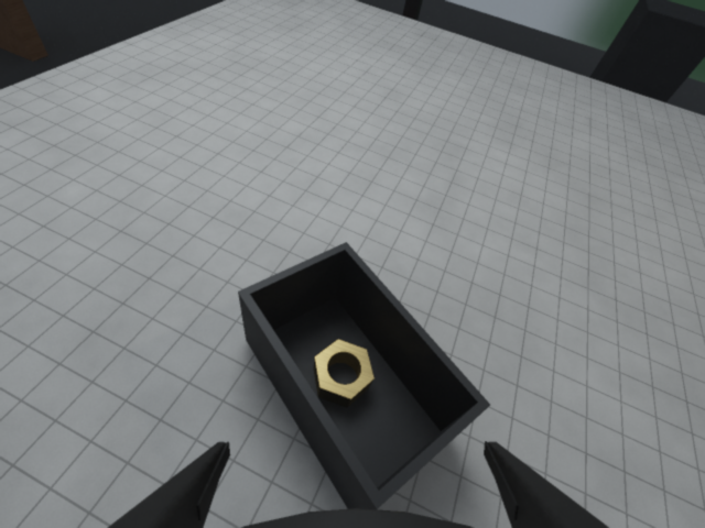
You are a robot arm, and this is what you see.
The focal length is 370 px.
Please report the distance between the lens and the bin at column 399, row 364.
230 mm

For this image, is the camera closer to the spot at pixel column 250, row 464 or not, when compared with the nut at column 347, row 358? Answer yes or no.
yes

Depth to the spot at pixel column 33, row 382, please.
208 mm

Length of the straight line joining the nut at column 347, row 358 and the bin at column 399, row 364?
32 mm

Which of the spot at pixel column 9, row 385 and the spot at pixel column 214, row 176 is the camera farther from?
the spot at pixel column 214, row 176

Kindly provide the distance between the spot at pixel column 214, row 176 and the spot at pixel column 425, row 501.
296 mm

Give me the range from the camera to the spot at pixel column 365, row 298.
231 mm

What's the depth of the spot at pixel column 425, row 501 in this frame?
201 mm

